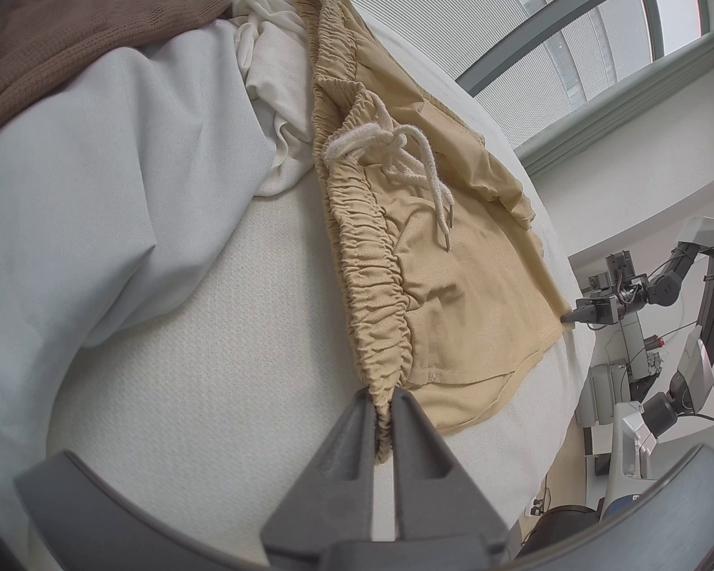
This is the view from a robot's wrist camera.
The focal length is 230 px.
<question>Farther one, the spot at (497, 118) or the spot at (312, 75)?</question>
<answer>the spot at (497, 118)</answer>
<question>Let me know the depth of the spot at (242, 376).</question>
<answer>7.6 cm</answer>
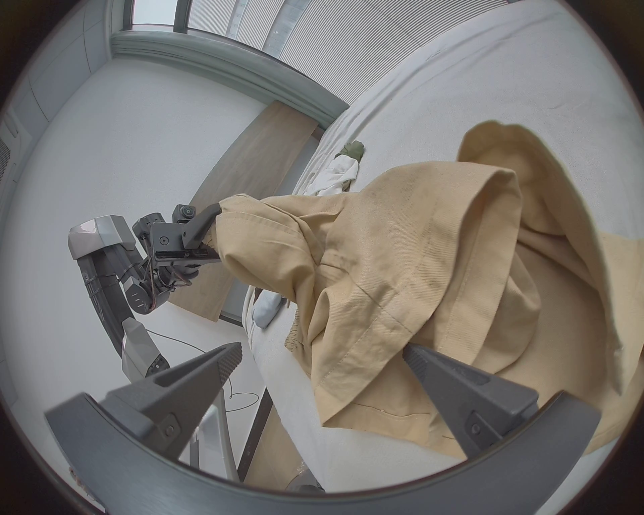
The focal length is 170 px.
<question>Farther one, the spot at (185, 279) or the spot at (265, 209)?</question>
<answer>the spot at (185, 279)</answer>
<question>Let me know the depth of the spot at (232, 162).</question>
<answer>86.3 cm</answer>
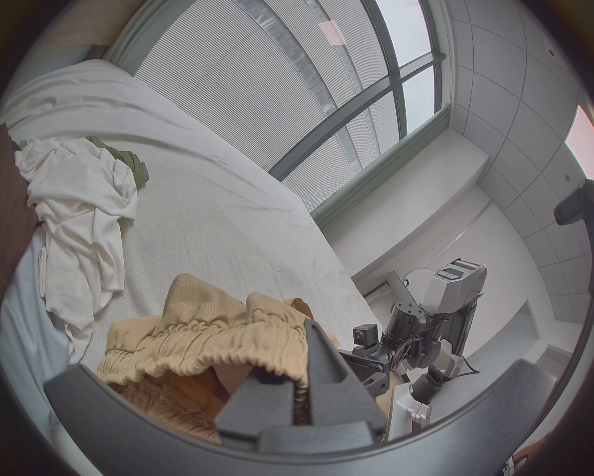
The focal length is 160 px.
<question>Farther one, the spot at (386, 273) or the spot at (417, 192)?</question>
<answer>the spot at (386, 273)</answer>
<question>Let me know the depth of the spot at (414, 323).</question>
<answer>20.0 cm</answer>
